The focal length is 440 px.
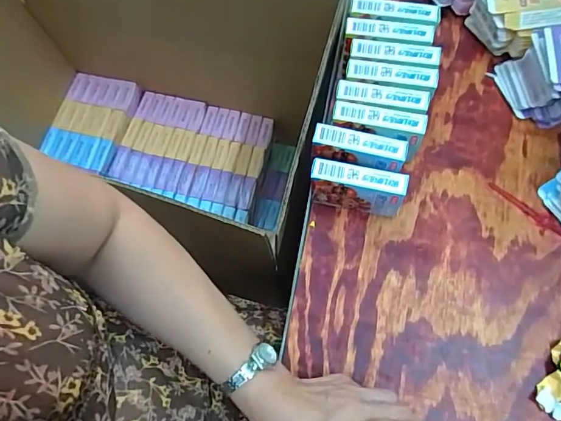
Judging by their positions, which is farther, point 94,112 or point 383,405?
point 94,112

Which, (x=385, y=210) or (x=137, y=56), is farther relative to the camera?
(x=137, y=56)

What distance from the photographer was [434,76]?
0.45 m

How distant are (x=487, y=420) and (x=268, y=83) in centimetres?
61.8

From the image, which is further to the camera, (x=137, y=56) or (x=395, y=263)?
(x=137, y=56)

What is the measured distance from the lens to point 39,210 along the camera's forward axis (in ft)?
1.04

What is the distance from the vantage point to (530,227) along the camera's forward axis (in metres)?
0.46

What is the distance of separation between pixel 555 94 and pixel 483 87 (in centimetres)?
8.4

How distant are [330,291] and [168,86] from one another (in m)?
0.63

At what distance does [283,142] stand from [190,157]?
0.21 m

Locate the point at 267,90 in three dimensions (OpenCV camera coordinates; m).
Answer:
(-0.021, -0.213, 0.815)

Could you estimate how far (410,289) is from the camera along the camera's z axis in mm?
445

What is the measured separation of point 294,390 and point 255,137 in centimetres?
61.9

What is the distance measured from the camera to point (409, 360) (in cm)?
42.1

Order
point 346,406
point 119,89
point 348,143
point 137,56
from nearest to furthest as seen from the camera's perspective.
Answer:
1. point 346,406
2. point 348,143
3. point 137,56
4. point 119,89

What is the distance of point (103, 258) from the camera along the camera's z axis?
0.34 meters

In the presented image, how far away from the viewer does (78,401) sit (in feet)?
0.72

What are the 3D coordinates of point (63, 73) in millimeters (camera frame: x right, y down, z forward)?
(-458, -286, 988)

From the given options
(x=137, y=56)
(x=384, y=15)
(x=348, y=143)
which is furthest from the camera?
(x=137, y=56)

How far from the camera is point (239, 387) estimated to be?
1.135 ft

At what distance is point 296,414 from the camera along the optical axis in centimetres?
33.7

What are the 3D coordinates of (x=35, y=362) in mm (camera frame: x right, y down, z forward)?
(-116, 73, 209)

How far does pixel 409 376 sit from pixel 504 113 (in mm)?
322
